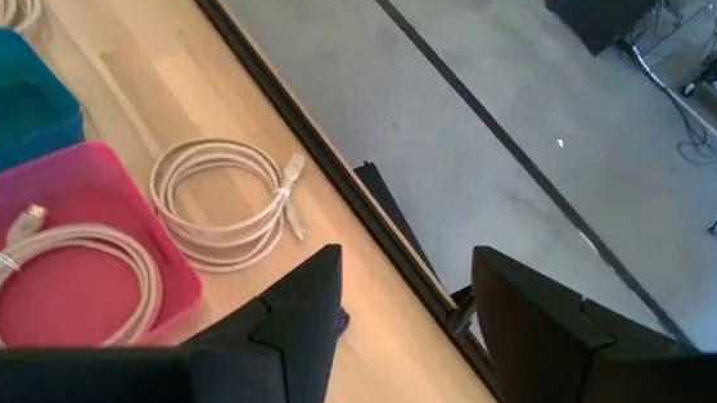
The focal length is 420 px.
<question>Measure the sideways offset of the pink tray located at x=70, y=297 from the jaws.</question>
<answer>11.3 inches to the left.</answer>
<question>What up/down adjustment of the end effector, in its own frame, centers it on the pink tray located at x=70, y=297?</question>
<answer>6.6 inches down.</answer>
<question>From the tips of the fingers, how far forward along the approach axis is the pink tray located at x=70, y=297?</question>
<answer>8.8 inches.</answer>
